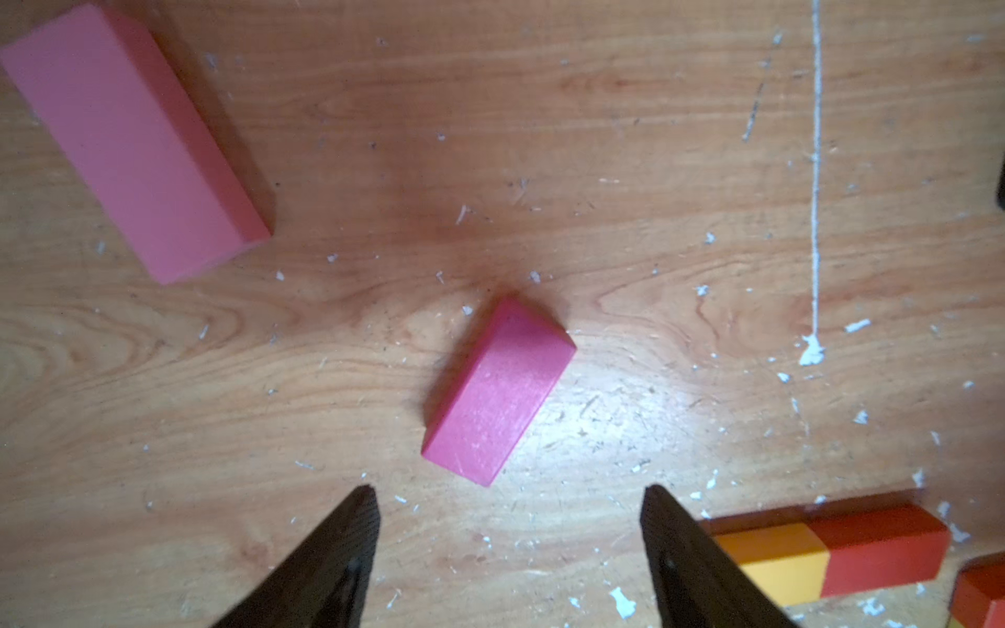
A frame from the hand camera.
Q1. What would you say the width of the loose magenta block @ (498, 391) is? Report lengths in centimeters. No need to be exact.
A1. 3

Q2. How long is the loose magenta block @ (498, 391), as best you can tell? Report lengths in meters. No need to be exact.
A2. 0.06

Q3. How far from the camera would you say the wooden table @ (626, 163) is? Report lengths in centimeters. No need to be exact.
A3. 12

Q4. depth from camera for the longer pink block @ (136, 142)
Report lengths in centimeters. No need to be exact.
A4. 9

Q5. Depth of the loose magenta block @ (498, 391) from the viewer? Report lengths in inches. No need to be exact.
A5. 5

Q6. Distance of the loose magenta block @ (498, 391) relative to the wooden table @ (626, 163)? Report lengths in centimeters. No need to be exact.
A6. 8

